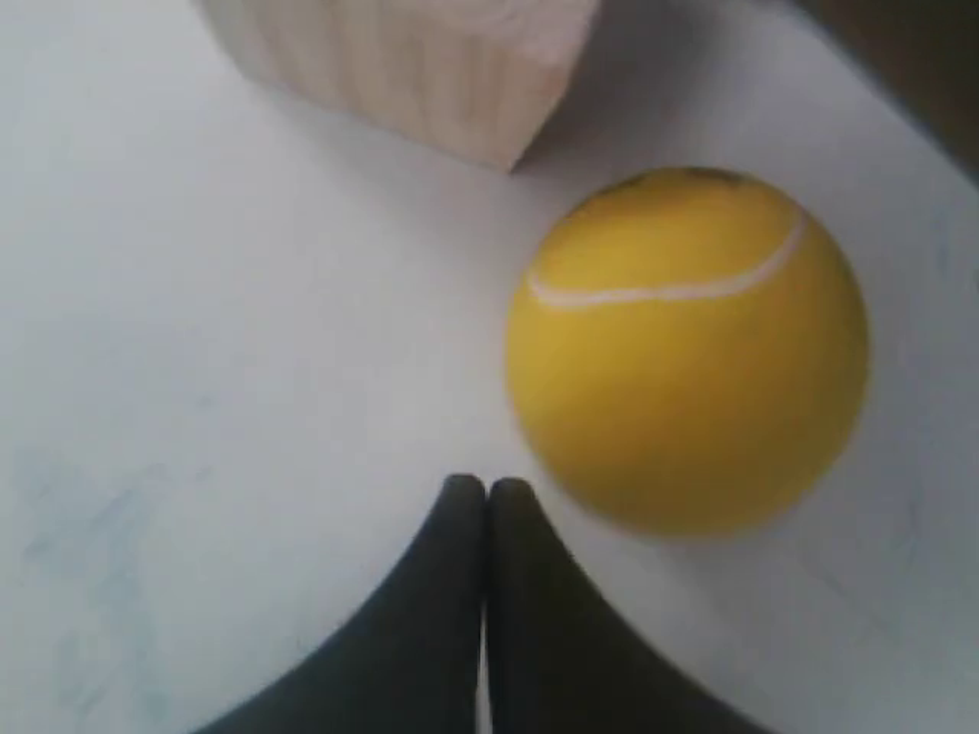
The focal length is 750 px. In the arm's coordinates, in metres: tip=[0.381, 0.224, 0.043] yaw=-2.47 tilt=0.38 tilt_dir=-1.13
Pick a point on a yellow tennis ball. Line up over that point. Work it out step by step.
Yellow tennis ball: at (689, 352)
Where the gripper would land: (469, 497)
Offset right in the image ≈ 0.029 m
Offset up in the image ≈ 0.030 m
Image right, in the arm's axes = (cos(yaw), sin(yaw)) = (cos(-2.47), sin(-2.47)) = (-0.783, -0.622)
Image up, in the arm's axes = (-sin(yaw), cos(yaw)) = (0.622, -0.783)
Move = offset right × image right + offset up × image up = 0.029 × (-0.783, -0.622) + 0.030 × (0.622, -0.783) = (-0.004, -0.042) m
New position = tip + move = (0.381, 0.224) + (-0.004, -0.042) = (0.377, 0.182) m
Length of the move = √((-0.004)² + (-0.042)²) = 0.042 m
Lined up already (within 0.02 m)? 0.042 ≥ 0.02, so no
